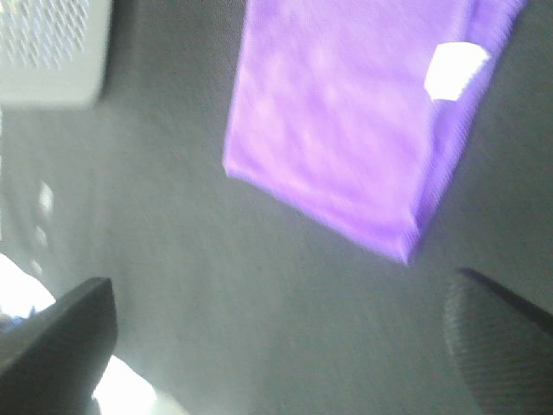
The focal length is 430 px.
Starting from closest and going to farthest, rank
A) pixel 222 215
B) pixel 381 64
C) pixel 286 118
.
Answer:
pixel 381 64, pixel 286 118, pixel 222 215

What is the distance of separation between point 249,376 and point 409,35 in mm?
278

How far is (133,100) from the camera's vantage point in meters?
0.409

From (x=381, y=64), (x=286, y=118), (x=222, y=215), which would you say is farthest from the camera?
(x=222, y=215)

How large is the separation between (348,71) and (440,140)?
0.067 meters

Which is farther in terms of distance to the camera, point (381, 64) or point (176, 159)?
point (176, 159)

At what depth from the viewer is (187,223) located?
379 mm

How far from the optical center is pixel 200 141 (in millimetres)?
360

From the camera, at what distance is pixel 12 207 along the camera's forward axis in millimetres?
606

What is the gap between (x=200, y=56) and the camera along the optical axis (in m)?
0.350

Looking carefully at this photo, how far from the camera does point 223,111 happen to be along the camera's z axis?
34.0cm

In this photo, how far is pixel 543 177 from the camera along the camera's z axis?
0.217 meters

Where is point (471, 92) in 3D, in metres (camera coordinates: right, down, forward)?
(0.100, -0.052, 0.224)

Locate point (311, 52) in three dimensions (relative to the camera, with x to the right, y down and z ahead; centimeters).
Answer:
(2.2, -8.8, 27.3)

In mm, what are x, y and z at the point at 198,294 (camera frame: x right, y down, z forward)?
(-69, 89, 381)

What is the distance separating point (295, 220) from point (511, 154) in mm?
139

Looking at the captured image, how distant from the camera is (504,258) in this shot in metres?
0.232

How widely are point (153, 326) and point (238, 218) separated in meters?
0.170

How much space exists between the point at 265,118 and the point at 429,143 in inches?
4.57

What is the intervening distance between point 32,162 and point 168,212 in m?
0.264

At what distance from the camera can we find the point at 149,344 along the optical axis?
1.426 ft

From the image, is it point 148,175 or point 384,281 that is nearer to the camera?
point 384,281

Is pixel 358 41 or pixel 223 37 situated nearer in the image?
pixel 358 41
